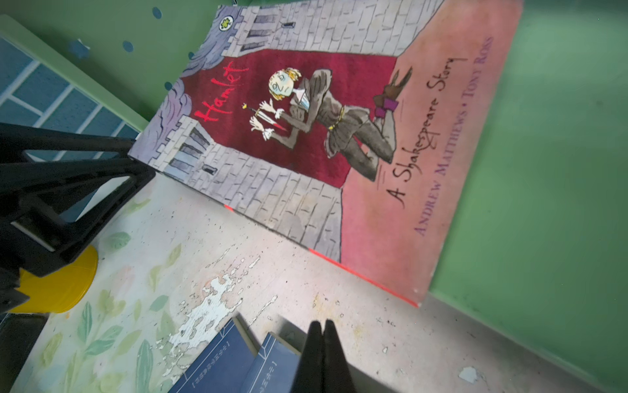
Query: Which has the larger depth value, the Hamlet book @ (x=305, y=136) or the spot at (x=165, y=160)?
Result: Ranking the Hamlet book @ (x=305, y=136) and the spot at (x=165, y=160) by depth, the farther comes out as the spot at (x=165, y=160).
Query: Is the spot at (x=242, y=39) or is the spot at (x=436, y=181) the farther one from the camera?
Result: Checking the spot at (x=242, y=39) against the spot at (x=436, y=181), the farther from the camera turns out to be the spot at (x=242, y=39).
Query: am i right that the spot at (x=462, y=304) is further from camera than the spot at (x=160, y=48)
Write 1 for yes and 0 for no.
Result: 0
